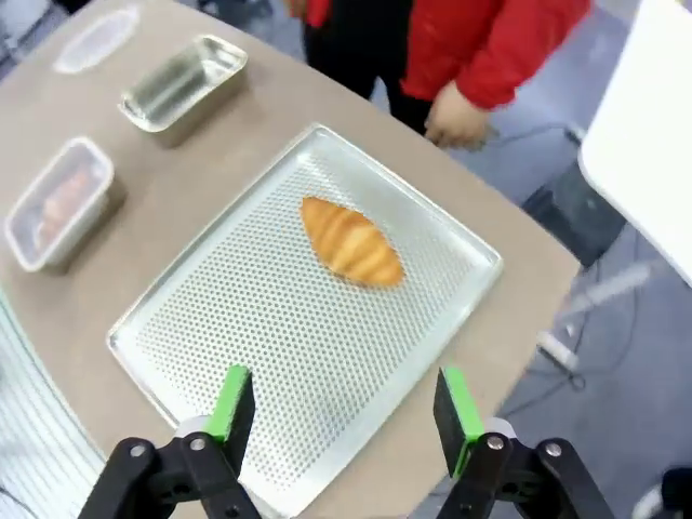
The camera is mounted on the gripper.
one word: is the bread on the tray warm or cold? Unknown
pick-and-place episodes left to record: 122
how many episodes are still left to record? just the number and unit 122 episodes
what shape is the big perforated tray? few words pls Rectangular with rounded corners
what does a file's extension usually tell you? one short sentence It usually indicates the file's format, which helps the system pick a program to open it.
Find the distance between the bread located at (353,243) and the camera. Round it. ~0.42 meters
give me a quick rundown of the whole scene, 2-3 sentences A croissant-shaped piece of bread sits on a perforated metal tray on a beige table, with two small rectangular containers and a translucent lid off to the left. Two black gripper arms with green tips reach in from the bottom edge. Someone in a red jacket stands at the far side of the table.
